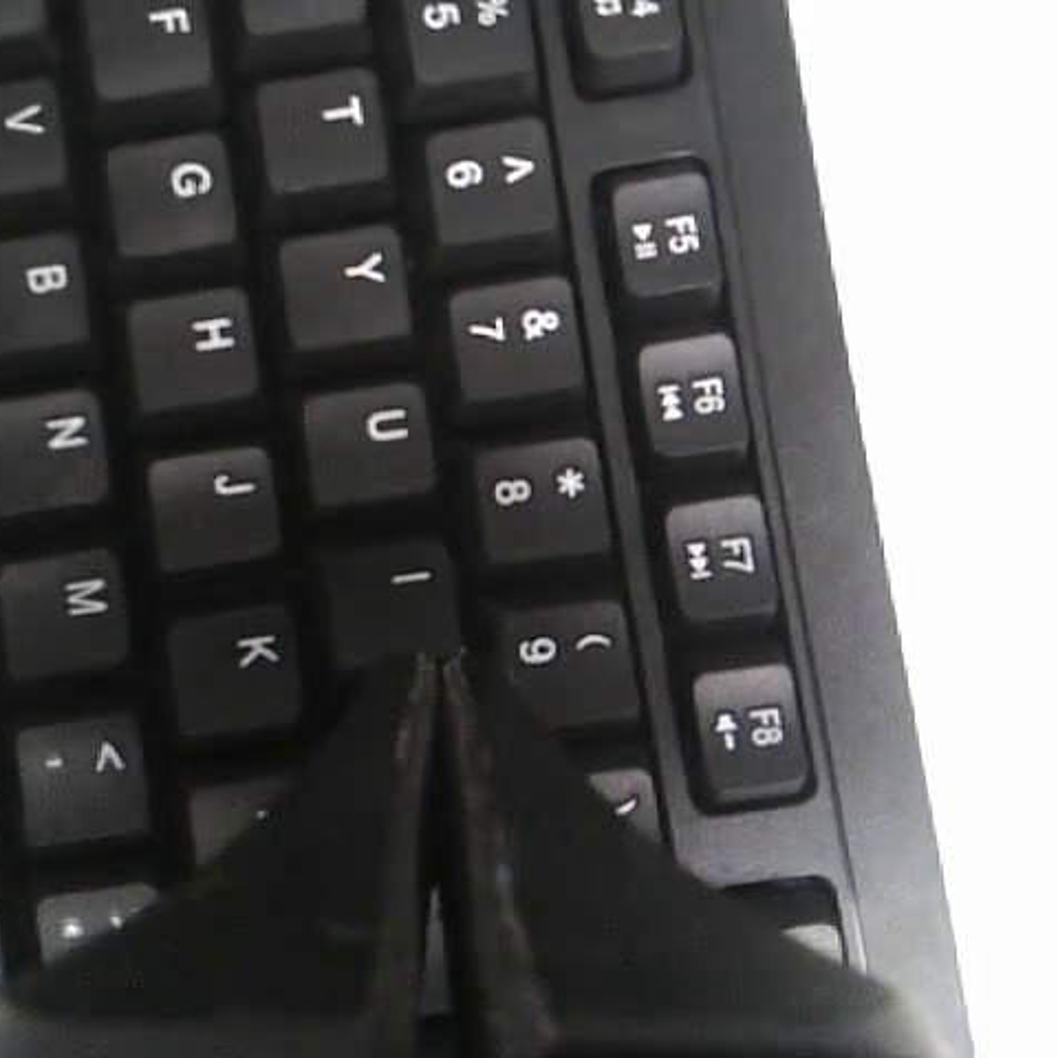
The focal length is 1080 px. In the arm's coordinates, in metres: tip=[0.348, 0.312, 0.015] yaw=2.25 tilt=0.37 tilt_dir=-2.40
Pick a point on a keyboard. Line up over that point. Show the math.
Keyboard: pixel (228, 353)
Where the gripper would land: (437, 780)
Error right in the image ≈ -0.026 m
Error up in the image ≈ 0.049 m
Image right, in the arm's axes = (cos(yaw), sin(yaw)) = (cos(2.25), sin(2.25)) = (-0.628, 0.778)
Image up, in the arm's axes = (-sin(yaw), cos(yaw)) = (-0.778, -0.628)
Move = error right · image right + error up · image up = -0.026 · (-0.628, 0.778) + 0.049 · (-0.778, -0.628) = (-0.022, -0.051) m
Goal = tip + move = (0.348, 0.312) + (-0.022, -0.051) = (0.326, 0.261) m
Distance to move = √((-0.022)² + (-0.051)²) = 0.056 m
Already lined up (within 0.02 m)? 0.056 ≥ 0.02, so no
